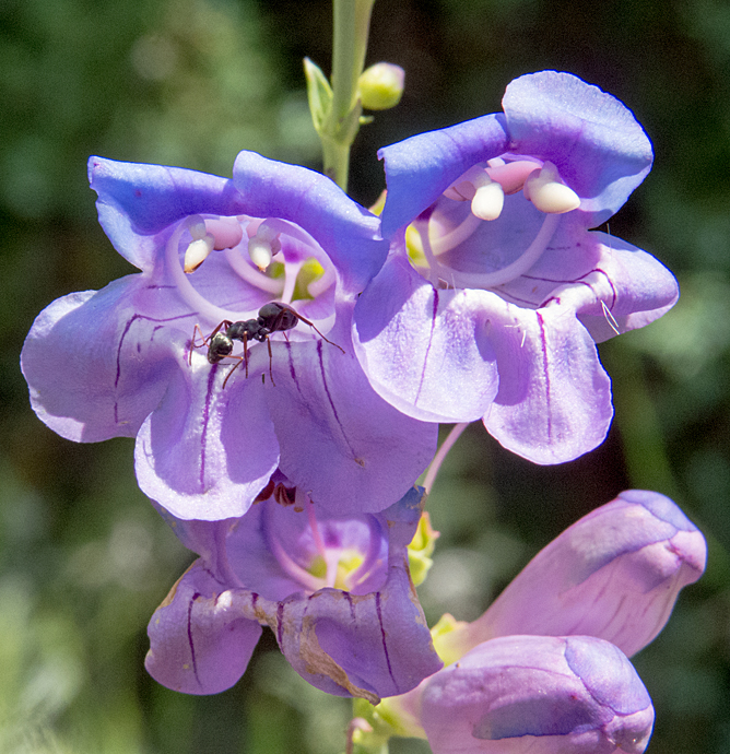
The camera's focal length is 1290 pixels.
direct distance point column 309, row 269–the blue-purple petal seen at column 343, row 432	0.014 m
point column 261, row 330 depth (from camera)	0.067 m
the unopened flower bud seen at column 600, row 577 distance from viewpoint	0.076 m
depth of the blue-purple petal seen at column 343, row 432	0.064 m
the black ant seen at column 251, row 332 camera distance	0.066 m
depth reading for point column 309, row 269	0.074 m
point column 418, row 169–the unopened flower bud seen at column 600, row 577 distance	0.028 m
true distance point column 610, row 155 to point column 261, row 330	0.020 m
